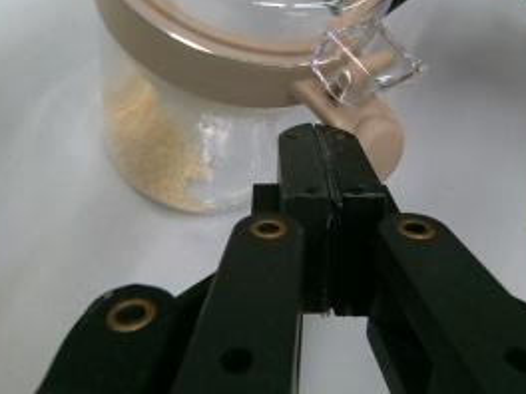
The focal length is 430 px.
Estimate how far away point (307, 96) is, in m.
0.117
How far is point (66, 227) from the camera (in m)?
0.156
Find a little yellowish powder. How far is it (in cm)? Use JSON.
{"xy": [158, 160], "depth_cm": 17.7}
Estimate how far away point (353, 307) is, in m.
0.085
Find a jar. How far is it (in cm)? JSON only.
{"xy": [232, 62], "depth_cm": 12.1}
